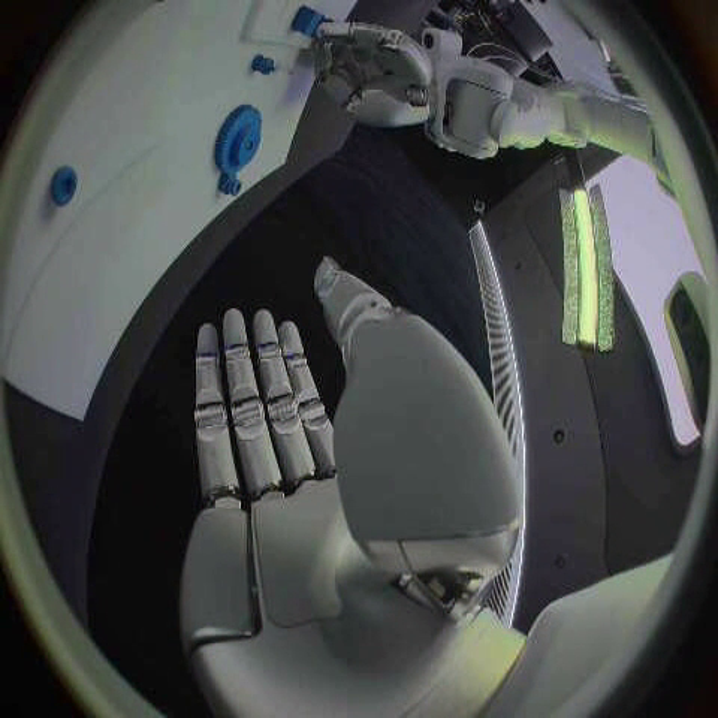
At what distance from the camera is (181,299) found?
19.8 cm

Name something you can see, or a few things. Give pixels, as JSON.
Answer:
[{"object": "gear", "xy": [238, 142]}]

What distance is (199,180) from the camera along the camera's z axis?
0.405 feet

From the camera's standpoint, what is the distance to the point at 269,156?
0.215 m

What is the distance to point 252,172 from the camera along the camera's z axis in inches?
7.96

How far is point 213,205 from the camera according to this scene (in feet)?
0.544

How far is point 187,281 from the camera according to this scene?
0.196 meters

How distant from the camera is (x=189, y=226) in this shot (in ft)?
0.473
